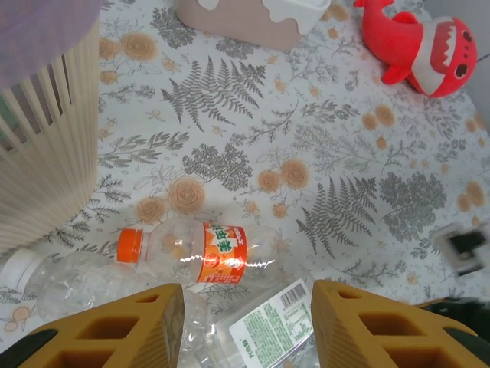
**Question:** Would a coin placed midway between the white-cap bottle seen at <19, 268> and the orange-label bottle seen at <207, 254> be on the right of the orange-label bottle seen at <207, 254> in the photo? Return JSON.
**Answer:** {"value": "no"}

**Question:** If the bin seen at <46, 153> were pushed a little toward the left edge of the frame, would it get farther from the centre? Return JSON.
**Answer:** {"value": "yes"}

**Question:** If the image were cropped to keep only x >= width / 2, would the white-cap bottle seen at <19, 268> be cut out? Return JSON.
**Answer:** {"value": "yes"}

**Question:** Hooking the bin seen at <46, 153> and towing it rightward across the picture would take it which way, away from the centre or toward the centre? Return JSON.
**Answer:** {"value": "toward the centre"}

